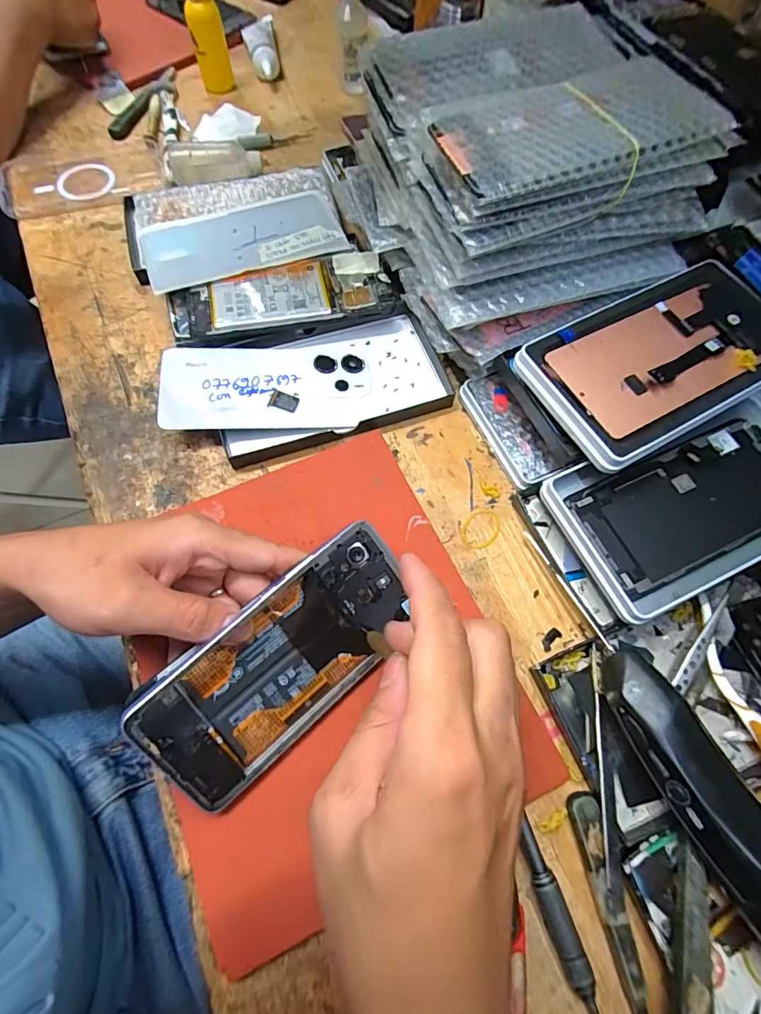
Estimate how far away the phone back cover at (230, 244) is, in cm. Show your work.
Edge pixels: (141, 265), (335, 219)
Physical size ≈ 17.4 cm
Size in the image = √((335 − 141)² + (265 − 219)²) = 199 px
Focal length ≈ 470 px
Distance = focal length × physical size ÷ size in the image = 470 × 17.4 ÷ 199 = 41.1 cm
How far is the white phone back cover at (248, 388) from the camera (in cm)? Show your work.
Edge pixels: (158, 408), (363, 409)
Physical size ≈ 15.7 cm
Size in the image = √((363 − 158)² + (409 − 408)²) = 205 px
Distance = focal length × physical size ÷ size in the image = 470 × 15.7 ÷ 205 = 36.0 cm
